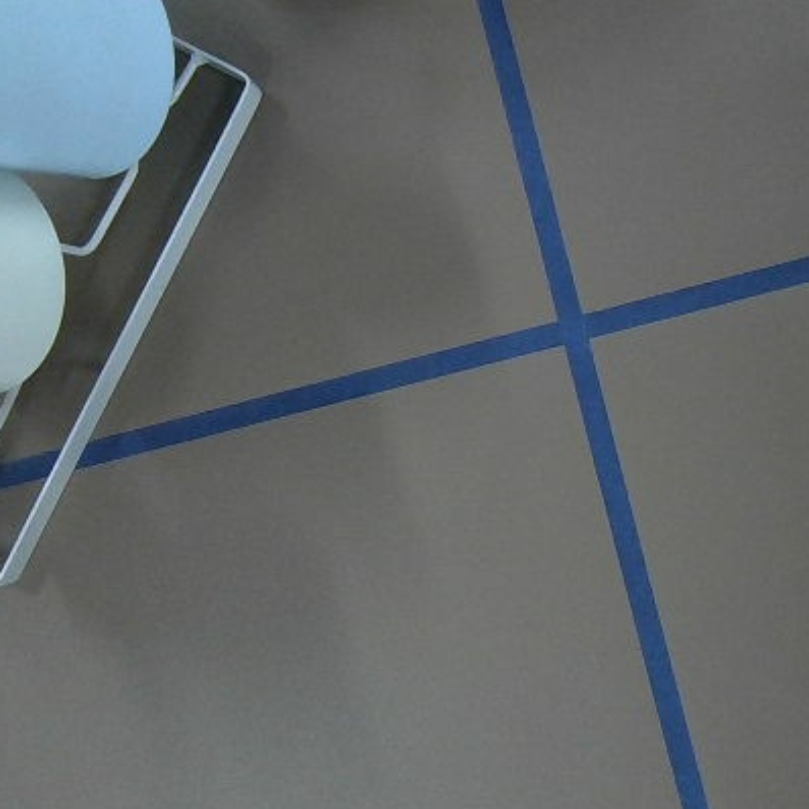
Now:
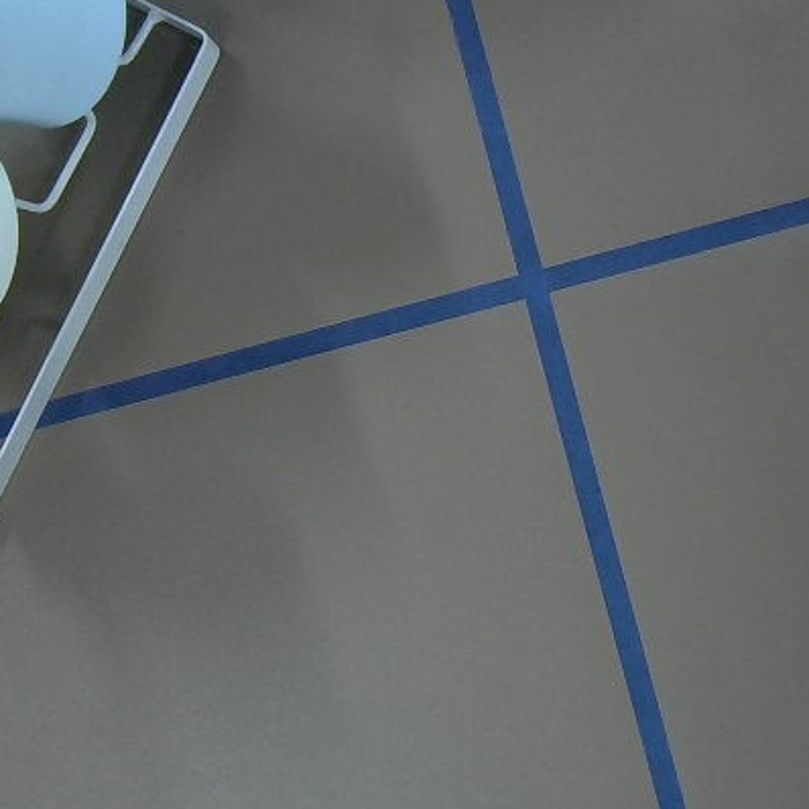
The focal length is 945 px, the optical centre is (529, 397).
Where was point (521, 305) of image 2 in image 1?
[560, 352]
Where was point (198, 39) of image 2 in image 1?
[241, 82]
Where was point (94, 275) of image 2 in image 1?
[135, 318]
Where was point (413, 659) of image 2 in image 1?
[448, 707]
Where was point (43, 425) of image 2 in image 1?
[81, 467]
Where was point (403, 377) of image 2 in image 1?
[441, 422]
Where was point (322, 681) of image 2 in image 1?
[356, 728]
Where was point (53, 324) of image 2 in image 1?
[93, 368]
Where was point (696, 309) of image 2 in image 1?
[737, 358]
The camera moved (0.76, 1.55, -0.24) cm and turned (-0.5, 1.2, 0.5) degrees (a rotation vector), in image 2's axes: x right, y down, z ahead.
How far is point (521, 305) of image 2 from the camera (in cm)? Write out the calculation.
Match in image 1: (560, 352)
Lens distortion: small
With the camera's turn undone = (560, 352) rotated by (0.5, -1.2, -0.5) degrees = (540, 344)
Disparity in y = 344 - 305 = 39 px
Pixels from centre = 344 - 397 = -53 px
Depth = (focal length * move down - pixels from centre * move ahead) / disparity = (945 * 1.55 - (-53) * (-0.24)) / 39 = (1464.75 - 12.72) / 39 = 1452.03 / 39 = 37.2 cm
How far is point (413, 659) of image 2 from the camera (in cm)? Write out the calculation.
Match in image 1: (448, 707)
Lens distortion: small
With the camera's turn undone = (448, 707) rotated by (0.5, -1.2, -0.5) degrees = (431, 699)
Disparity in y = 699 - 659 = 40 px
Pixels from centre = 699 - 397 = 302 px
Depth = (focal length * move down - pixels from centre * move ahead) / disparity = (945 * 1.55 - 302 * (-0.24)) / 40 = (1464.75 - (-72.48)) / 40 = 1537.23 / 40 = 38.4 cm
